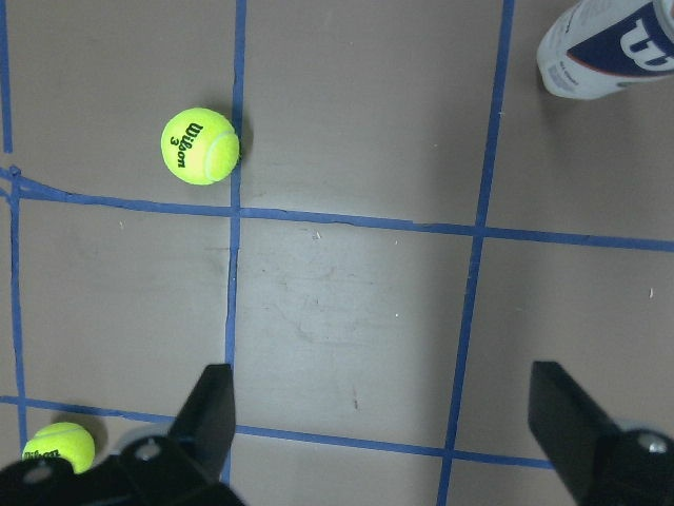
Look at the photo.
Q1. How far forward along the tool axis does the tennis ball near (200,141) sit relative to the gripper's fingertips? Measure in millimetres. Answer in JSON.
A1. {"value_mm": 272}

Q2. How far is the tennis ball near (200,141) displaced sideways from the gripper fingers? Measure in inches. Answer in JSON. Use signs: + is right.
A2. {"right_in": -5.5}

